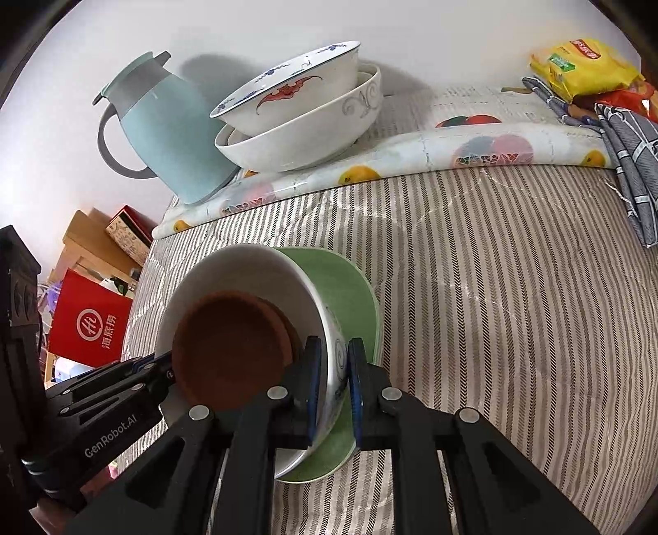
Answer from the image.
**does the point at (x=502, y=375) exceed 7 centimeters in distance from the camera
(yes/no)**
Yes

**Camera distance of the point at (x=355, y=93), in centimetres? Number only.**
16.4

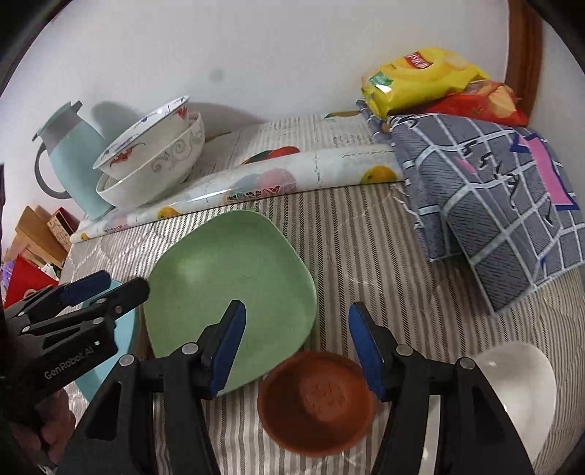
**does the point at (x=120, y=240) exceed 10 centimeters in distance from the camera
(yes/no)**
Yes

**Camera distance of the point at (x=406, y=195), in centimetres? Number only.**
21.0

